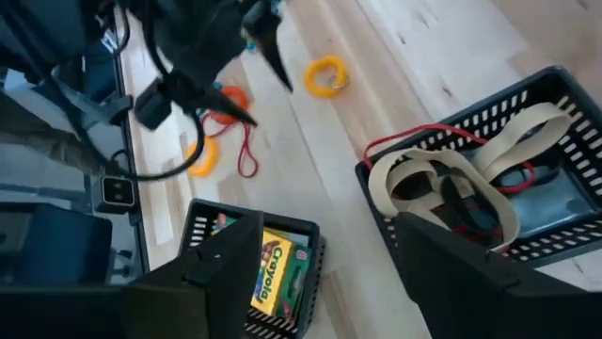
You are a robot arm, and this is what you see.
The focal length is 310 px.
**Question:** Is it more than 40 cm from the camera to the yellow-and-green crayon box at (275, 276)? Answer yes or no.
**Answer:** no

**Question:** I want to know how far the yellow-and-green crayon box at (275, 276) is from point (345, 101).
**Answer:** 19.3 cm

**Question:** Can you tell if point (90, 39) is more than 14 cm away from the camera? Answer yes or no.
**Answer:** yes

